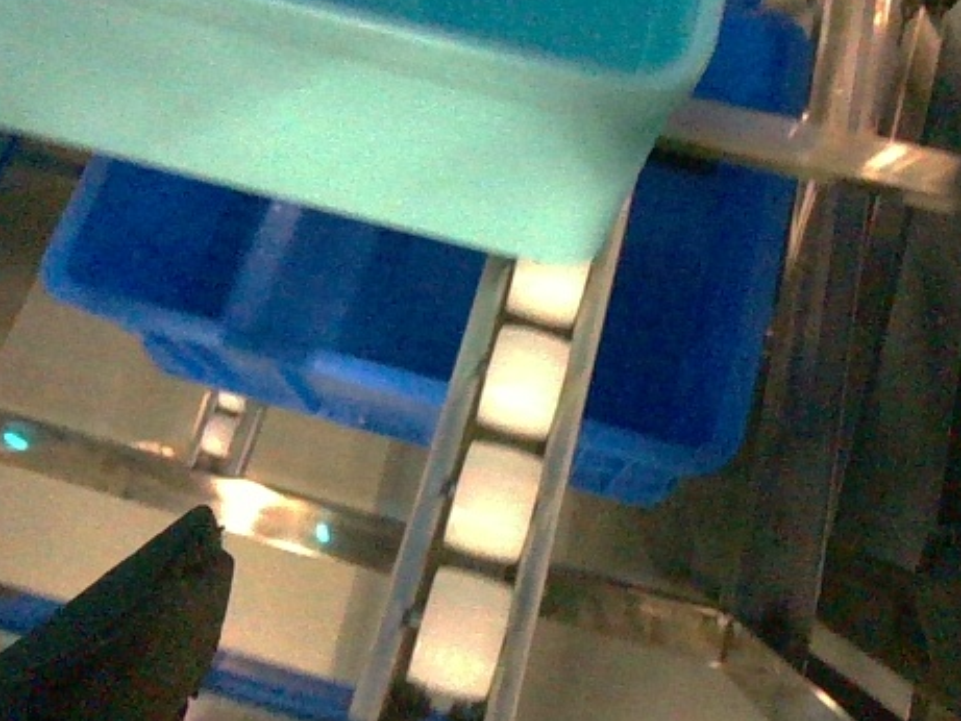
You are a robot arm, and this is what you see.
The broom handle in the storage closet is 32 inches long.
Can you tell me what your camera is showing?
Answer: Your view is a tilted, grainy look at a pale green bin above blue bins, with a metal-edged strip of white rollers, shiny metal bars and a dark pointed object at the lower left.
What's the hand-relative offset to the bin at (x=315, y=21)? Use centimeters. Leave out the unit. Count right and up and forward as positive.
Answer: -4.0, 4.8, 7.0
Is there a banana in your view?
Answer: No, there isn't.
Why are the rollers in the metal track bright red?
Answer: They aren't red; they're white.
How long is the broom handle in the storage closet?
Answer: The broom handle in the storage closet is 32 inches long.
